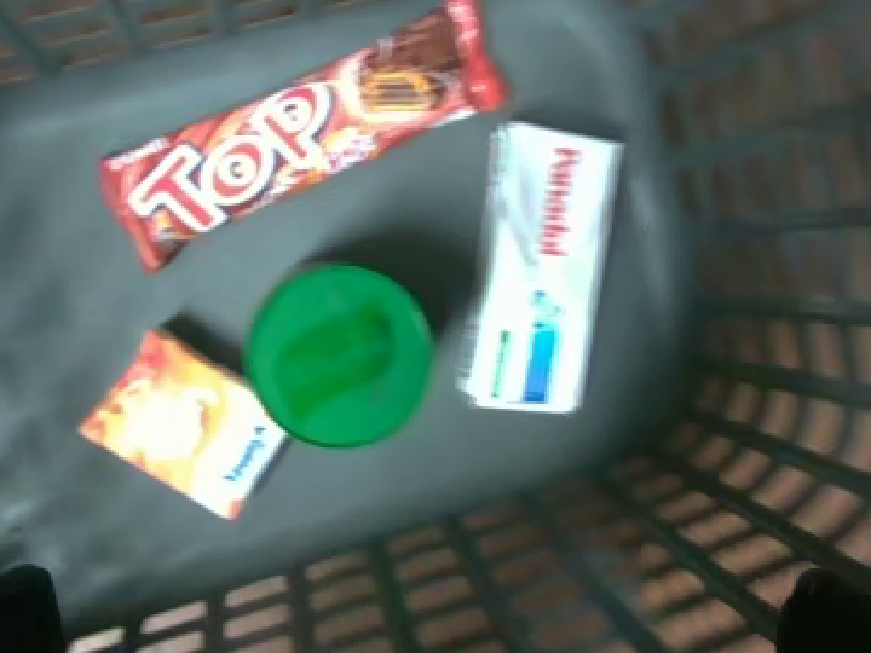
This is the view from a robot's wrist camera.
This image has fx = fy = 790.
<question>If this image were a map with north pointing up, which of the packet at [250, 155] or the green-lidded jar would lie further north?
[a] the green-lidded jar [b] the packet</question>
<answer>b</answer>
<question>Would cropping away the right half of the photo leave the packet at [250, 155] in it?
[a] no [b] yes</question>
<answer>b</answer>
